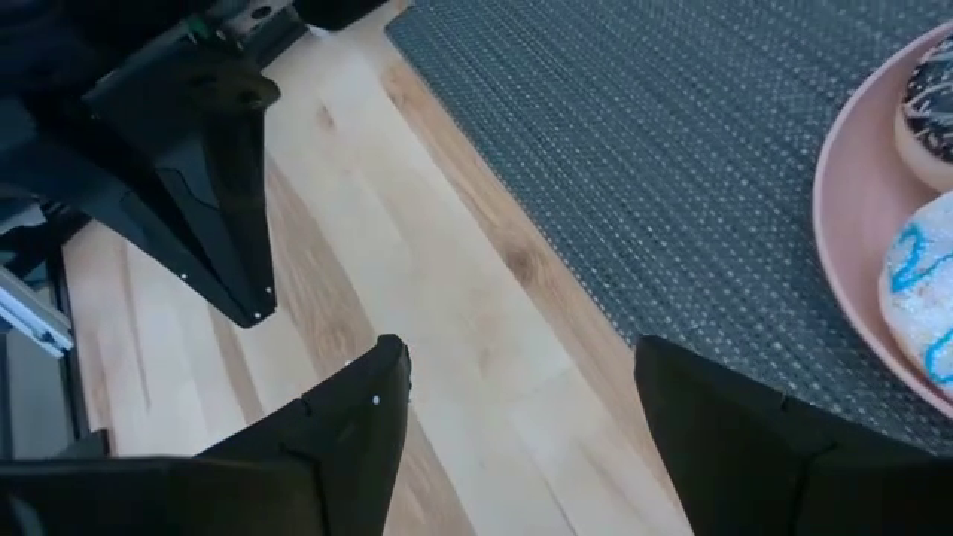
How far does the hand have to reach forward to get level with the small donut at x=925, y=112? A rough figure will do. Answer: 10cm
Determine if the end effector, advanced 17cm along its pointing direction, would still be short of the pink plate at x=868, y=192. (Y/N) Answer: N
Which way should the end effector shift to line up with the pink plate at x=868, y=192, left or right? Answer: Right
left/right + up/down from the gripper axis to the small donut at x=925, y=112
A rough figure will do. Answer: Right: 16cm, up: 5cm
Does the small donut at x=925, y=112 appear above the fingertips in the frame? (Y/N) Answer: Y
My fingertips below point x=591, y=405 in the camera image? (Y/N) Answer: N
